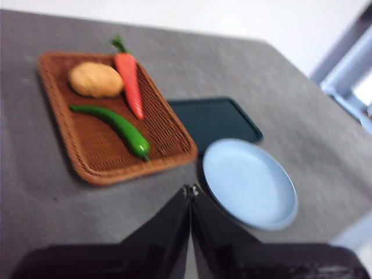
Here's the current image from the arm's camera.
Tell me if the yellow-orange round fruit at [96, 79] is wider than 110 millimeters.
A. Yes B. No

B.

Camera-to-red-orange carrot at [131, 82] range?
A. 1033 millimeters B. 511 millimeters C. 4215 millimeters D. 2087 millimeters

B.

